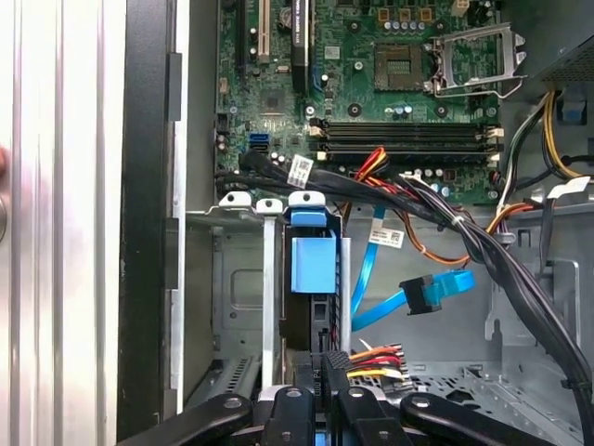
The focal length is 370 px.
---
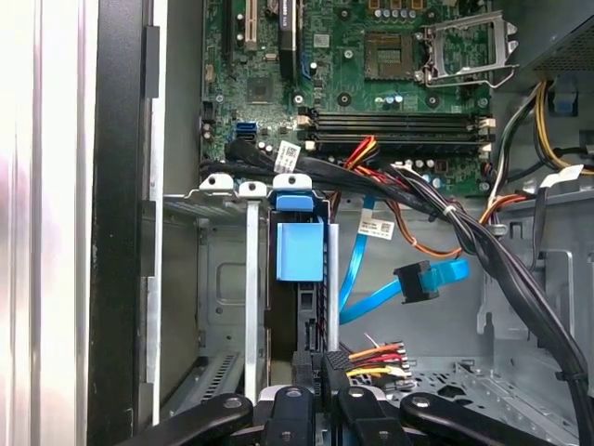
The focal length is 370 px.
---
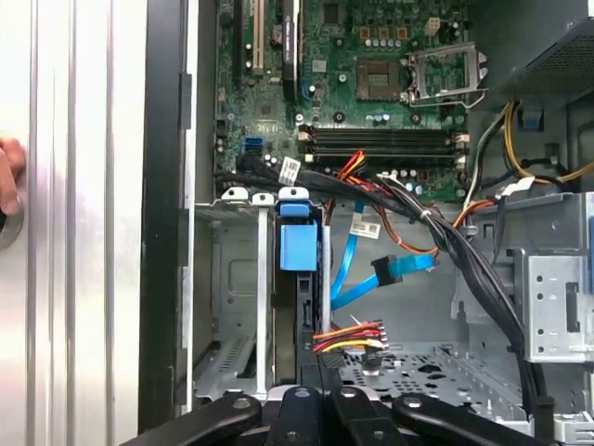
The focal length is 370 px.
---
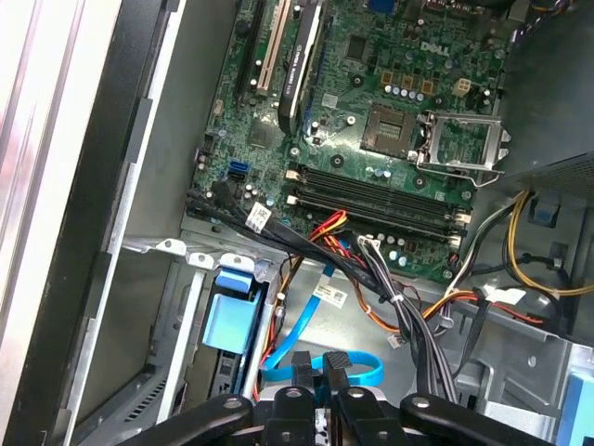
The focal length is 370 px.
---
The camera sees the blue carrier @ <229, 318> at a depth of 0.184 m.
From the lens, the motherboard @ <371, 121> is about 0.327 m away.
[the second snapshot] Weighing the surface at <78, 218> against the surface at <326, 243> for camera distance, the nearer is the surface at <326, 243>.
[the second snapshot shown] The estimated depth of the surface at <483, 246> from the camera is 0.235 m.
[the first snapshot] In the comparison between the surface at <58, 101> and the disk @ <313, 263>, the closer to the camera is the disk @ <313, 263>.
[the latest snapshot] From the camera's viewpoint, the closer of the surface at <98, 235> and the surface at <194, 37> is the surface at <98, 235>.
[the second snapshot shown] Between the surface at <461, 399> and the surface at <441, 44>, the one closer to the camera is the surface at <461, 399>.
